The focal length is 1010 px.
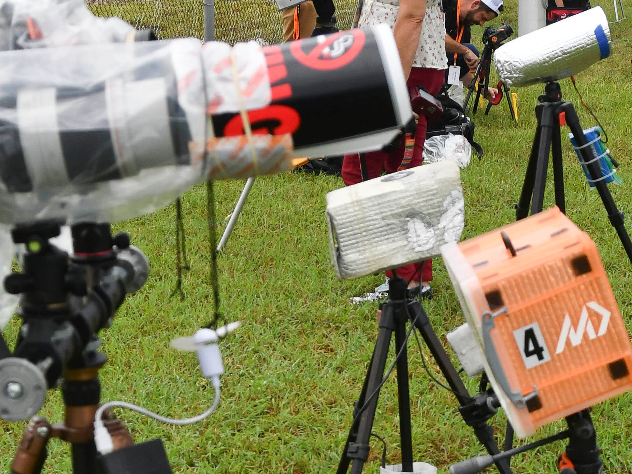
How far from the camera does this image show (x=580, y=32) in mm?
3132

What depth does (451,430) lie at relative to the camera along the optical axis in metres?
3.50

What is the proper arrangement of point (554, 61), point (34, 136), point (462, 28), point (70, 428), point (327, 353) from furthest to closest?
point (462, 28), point (327, 353), point (554, 61), point (70, 428), point (34, 136)

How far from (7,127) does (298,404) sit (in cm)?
265

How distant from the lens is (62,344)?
1319 millimetres

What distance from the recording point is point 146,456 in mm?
1490

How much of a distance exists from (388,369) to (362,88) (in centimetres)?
189

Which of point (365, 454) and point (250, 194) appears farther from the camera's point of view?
point (250, 194)

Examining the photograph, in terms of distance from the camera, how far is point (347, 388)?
3.84 m

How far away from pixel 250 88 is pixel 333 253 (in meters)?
1.44

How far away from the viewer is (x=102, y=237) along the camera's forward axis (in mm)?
1397

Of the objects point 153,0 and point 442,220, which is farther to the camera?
point 153,0

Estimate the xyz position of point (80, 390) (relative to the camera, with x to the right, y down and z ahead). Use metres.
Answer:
(-0.33, 0.21, 1.45)

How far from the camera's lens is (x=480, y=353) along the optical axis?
2.03m

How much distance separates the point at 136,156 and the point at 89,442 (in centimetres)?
46

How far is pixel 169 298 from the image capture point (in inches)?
179

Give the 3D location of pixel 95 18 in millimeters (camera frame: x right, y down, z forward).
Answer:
(-313, -311, 1433)

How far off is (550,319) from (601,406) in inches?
84.7

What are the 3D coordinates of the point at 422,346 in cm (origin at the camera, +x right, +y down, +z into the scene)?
(40, 40, 375)

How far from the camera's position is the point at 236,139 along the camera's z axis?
4.11ft

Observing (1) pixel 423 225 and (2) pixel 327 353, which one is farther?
(2) pixel 327 353

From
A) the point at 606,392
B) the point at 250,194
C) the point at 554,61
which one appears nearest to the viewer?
the point at 606,392

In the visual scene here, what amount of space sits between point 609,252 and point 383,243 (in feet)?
9.43
